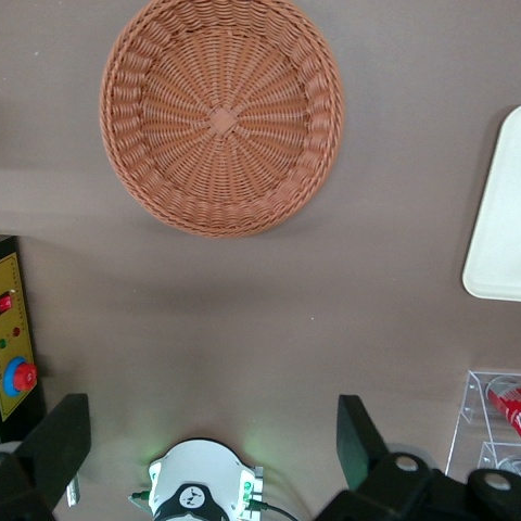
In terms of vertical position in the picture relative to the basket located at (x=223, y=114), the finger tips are further down.
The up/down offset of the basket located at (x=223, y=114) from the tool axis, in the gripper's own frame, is 0.182 m up.
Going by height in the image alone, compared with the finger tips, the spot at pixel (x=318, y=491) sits lower.
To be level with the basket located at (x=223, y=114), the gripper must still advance 0.411 m.
